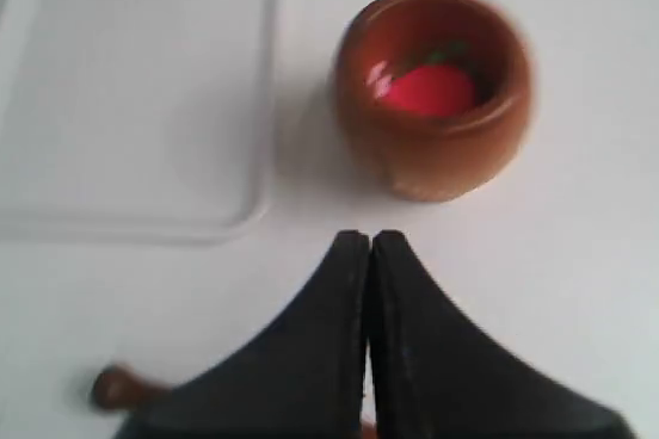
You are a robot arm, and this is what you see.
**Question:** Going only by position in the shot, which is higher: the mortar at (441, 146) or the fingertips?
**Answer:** the mortar at (441, 146)

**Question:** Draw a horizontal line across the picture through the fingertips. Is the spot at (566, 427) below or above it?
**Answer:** below

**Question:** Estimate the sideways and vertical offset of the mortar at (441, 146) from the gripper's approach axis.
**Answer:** right 3.6 centimetres; down 2.1 centimetres

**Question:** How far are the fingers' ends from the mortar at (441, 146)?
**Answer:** approximately 15.0 centimetres

